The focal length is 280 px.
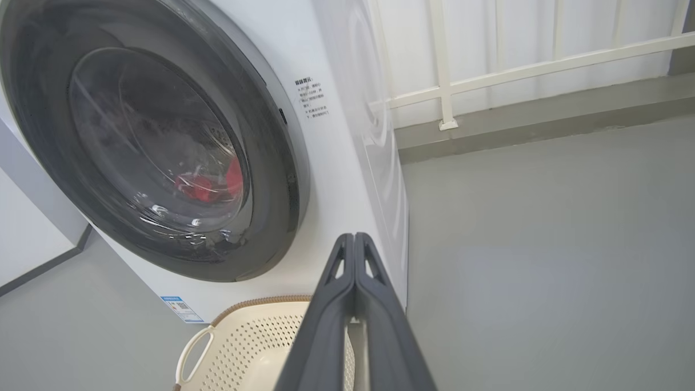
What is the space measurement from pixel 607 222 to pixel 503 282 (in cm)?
28.2

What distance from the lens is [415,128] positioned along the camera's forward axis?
3.566ft

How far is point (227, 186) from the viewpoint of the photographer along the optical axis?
1.705 ft

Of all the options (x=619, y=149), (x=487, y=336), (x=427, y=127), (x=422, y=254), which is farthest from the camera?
(x=427, y=127)

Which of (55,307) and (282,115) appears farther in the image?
(55,307)

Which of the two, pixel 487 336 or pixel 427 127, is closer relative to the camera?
pixel 487 336

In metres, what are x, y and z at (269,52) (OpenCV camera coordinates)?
(-0.084, -0.153, 0.300)

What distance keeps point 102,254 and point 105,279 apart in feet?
0.96

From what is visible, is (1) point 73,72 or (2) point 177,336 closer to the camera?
(1) point 73,72

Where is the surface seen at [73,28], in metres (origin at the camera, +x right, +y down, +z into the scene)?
(-0.310, -0.189, 0.296)

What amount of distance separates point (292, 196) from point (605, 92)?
1.19 metres

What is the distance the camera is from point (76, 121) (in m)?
0.41

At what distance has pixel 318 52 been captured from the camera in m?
0.29

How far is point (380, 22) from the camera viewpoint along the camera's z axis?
35.07 inches

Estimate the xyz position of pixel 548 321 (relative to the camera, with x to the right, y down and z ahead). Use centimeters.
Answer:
(33.7, 21.2, 46.7)

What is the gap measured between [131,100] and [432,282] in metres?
0.65

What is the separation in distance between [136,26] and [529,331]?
0.69 metres

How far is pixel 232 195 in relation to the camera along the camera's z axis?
20.07 inches

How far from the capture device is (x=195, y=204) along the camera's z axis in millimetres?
529

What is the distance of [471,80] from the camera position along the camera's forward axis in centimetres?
94.8

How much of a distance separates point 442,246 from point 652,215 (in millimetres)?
437

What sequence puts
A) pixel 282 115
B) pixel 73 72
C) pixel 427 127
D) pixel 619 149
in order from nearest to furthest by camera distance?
pixel 282 115
pixel 73 72
pixel 619 149
pixel 427 127

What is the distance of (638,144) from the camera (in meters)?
0.77
